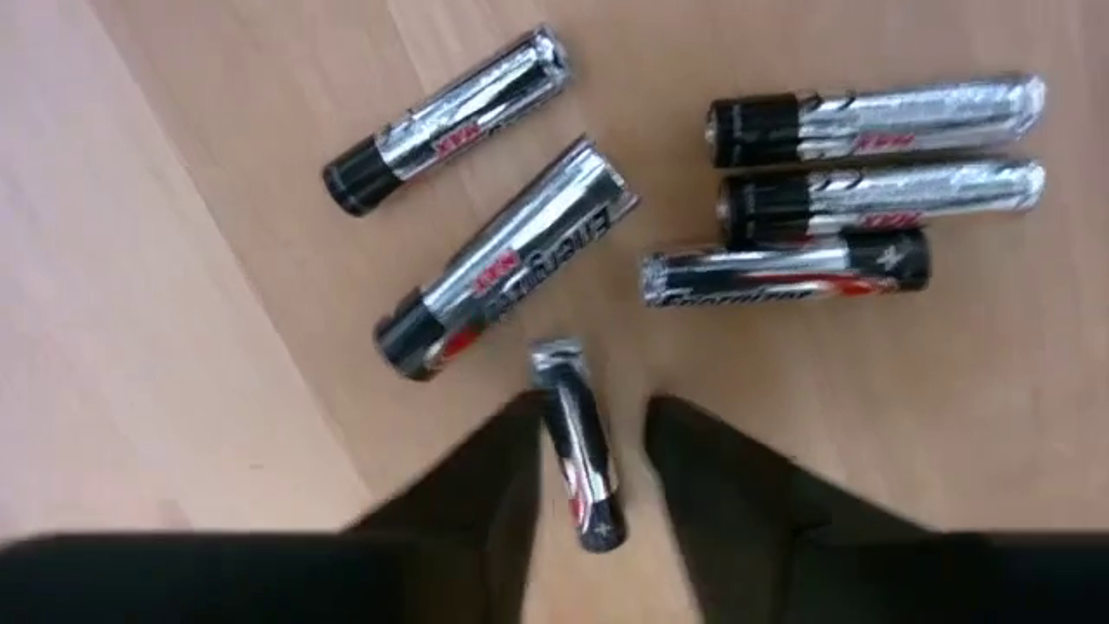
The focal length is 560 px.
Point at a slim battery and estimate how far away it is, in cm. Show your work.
Position in the image: (869, 262)
Endpoints: (642, 280), (929, 258)
Span in the image = √((929 − 642)² + (280 − 258)²) = 288 px
Real span ≈ 4.0 cm
Distance from the camera = focal length × real span ÷ span in the image = 560 × 4.0 ÷ 288 = 7.8 cm
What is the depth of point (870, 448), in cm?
9.7
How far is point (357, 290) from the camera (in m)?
0.10
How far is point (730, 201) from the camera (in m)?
0.08
